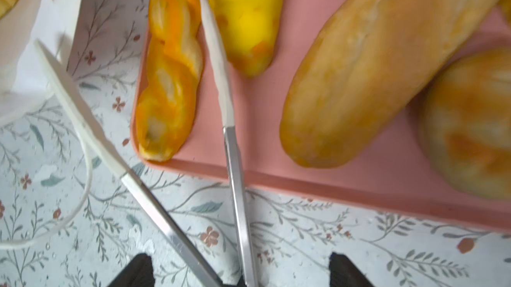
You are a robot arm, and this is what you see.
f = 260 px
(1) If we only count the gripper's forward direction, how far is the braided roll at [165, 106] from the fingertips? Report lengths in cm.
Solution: 12.8 cm
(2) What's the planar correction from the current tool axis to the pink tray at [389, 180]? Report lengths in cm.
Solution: 10.5 cm right, then 2.8 cm down
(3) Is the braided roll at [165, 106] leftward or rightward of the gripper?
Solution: Left
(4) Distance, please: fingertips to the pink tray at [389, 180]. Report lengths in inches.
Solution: 5.4 in
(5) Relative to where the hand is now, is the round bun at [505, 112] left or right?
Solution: Right
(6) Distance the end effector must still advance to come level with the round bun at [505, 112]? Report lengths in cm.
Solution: 5.6 cm
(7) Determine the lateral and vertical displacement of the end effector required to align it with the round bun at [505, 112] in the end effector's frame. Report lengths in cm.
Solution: 13.5 cm right, then 3.3 cm up
